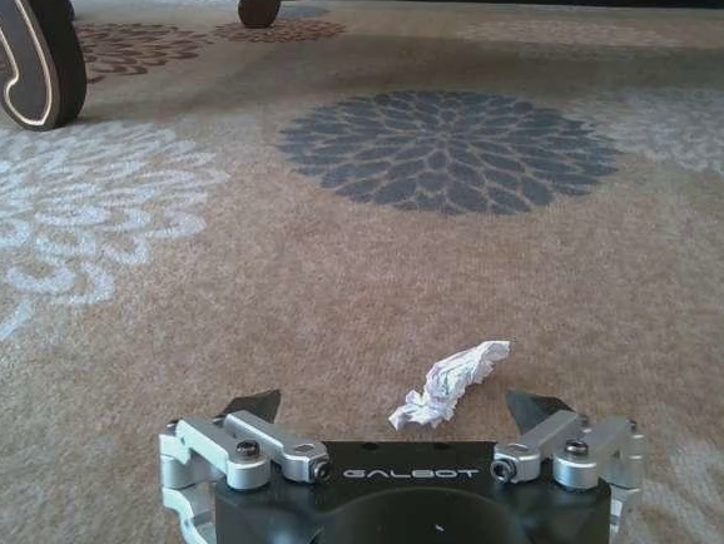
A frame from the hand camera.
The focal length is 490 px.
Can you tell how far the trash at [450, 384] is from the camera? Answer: Relative to the camera, the trash at [450, 384] sits at a depth of 9.8 inches.
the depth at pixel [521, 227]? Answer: The depth of pixel [521, 227] is 15.8 inches.
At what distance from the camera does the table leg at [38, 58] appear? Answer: Relative to the camera, the table leg at [38, 58] sits at a depth of 21.9 inches.
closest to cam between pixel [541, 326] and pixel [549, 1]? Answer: Comparing pixel [541, 326] with pixel [549, 1], the nearer to the camera is pixel [541, 326].
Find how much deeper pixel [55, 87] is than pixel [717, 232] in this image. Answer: The offset in depth of pixel [55, 87] relative to pixel [717, 232] is 7.2 inches.
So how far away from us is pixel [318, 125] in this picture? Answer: The scene depth at pixel [318, 125] is 23.6 inches.
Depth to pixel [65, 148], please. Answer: Pixel [65, 148] sits 21.8 inches from the camera.
